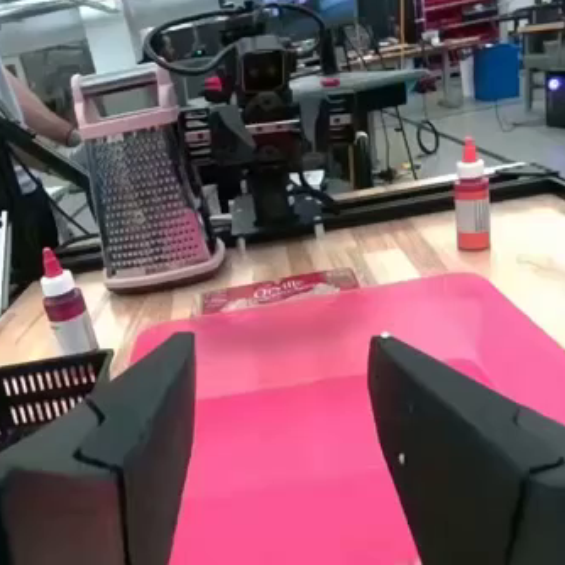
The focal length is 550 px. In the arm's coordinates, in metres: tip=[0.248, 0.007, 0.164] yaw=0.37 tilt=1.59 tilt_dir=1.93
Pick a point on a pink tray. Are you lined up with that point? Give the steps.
Pink tray: at (290, 498)
Where the gripper would land if it went straight down: below the picture
Offset right in the picture ~ -0.011 m
Offset up in the picture ~ 0.161 m
Picture right, in the arm's axes = (cos(yaw), sin(yaw)) = (cos(0.37), sin(0.37)) = (0.932, 0.362)
Picture up, in the arm's axes = (-sin(yaw), cos(yaw)) = (-0.362, 0.932)
Move = offset right * picture right + offset up * picture up = -0.011 * (0.932, 0.362) + 0.161 * (-0.362, 0.932) = (-0.069, 0.146) m
Target = tip + move = (0.248, 0.007) + (-0.069, 0.146) = (0.179, 0.153) m
Distance to move = sqrt((-0.069)**2 + 0.146**2) = 0.161 m
Lined up (within 0.02 m)? 0.161 >= 0.02, so no
